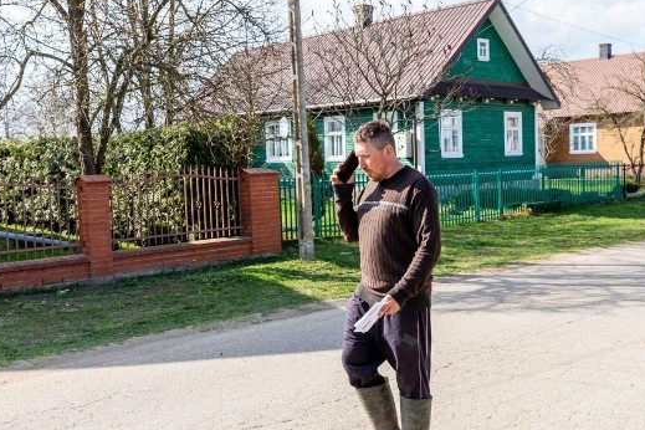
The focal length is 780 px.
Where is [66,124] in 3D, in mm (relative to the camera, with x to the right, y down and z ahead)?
(-4946, -1747, 15407)

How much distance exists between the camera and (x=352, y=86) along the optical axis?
2039 cm

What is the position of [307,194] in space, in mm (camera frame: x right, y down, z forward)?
(-234, -332, 12615)

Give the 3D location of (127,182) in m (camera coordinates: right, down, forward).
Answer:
(-2.87, -0.49, 11.66)

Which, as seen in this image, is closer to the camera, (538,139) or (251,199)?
(251,199)

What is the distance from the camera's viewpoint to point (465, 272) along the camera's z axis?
11.0 m

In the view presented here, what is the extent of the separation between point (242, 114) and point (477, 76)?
10202mm

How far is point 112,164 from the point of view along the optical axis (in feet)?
49.1

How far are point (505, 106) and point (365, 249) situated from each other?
22.4 m

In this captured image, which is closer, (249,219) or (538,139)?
(249,219)

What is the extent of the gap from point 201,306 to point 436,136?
1493 centimetres

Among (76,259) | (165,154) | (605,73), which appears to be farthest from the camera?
(605,73)

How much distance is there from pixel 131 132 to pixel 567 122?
27289 millimetres

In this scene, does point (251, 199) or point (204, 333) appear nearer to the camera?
point (204, 333)

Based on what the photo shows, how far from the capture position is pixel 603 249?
516 inches

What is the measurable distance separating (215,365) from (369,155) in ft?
10.2

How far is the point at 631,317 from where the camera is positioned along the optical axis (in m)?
7.45

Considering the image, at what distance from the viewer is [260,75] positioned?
47.2ft

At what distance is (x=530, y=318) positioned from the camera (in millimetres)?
7638

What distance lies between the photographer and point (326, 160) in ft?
85.8

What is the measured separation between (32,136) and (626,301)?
53.9ft

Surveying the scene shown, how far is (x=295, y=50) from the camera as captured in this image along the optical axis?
12.2 m

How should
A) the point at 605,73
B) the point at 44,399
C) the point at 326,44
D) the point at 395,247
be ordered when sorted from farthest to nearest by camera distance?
the point at 605,73 > the point at 326,44 > the point at 44,399 > the point at 395,247
